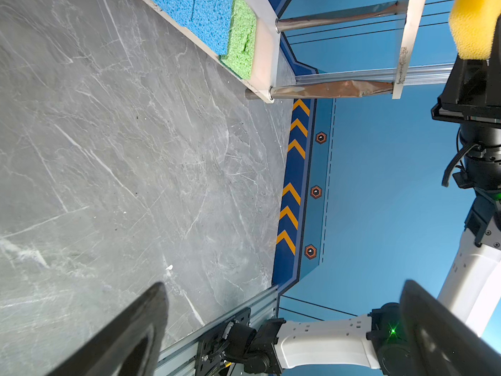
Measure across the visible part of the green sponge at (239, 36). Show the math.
Physical size ≈ 12.0 cm
Opposite edges: (234, 72), (245, 2)
Apparent size = sqrt((245 - 234)^2 + (72 - 2)^2) = 71 px
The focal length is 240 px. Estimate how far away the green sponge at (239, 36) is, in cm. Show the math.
Depth = focal length * physical size / apparent size = 240 * 12.0 / 71 = 40.6 cm
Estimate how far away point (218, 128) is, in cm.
49.5
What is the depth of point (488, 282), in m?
0.314
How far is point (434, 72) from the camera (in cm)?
81.0
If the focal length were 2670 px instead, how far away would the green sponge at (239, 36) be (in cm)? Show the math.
Depth = focal length * physical size / apparent size = 2670 * 12.0 / 71 = 451.3 cm
